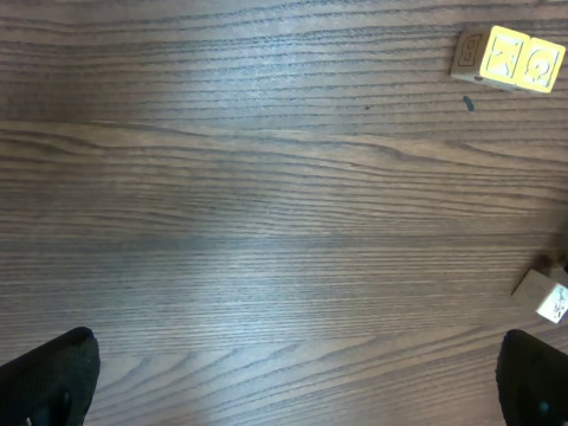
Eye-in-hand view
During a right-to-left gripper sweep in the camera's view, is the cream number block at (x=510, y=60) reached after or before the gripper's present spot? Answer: before
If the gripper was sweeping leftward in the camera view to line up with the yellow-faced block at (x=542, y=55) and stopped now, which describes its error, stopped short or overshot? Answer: overshot
